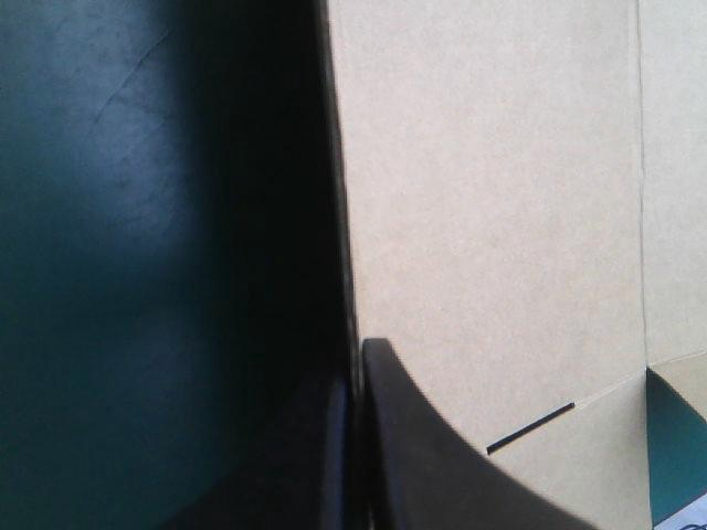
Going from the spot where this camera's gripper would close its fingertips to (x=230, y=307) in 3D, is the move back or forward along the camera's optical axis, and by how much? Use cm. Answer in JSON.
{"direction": "forward", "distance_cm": 8.0}

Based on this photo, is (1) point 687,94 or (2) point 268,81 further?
(1) point 687,94

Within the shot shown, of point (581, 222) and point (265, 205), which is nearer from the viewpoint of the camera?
point (265, 205)

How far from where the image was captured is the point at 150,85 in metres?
0.182

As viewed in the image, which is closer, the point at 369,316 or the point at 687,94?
the point at 369,316

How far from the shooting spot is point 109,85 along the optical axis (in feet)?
0.581

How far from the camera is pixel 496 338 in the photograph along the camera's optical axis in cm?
24.9

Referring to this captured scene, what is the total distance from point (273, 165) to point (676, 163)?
22.0 cm

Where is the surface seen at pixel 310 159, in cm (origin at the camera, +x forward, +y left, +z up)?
(20.8, 1.5, 3.0)

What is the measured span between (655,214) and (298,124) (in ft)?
0.659

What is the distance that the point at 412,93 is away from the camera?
21.4 centimetres

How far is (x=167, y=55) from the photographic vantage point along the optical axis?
0.602 ft

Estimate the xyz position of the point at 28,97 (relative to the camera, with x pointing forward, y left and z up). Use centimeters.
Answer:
(16.8, 9.7, 4.3)

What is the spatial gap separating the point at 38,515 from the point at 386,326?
135 mm

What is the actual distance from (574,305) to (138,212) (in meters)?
0.205

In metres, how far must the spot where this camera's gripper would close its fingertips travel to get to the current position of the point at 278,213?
0.098

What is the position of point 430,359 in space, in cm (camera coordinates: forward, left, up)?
(23.3, -3.5, -5.2)

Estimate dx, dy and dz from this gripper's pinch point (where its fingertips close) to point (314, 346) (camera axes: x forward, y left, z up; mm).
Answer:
(96, 15, -11)

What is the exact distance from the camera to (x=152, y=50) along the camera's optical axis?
0.595ft

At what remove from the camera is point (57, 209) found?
0.174m

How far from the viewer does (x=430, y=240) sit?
226 millimetres

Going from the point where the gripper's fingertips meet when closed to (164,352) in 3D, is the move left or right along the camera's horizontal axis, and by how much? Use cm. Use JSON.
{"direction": "left", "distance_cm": 6.6}

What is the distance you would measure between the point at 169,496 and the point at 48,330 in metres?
0.073

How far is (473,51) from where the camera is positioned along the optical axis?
0.225 m

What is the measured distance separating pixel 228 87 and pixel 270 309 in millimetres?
82
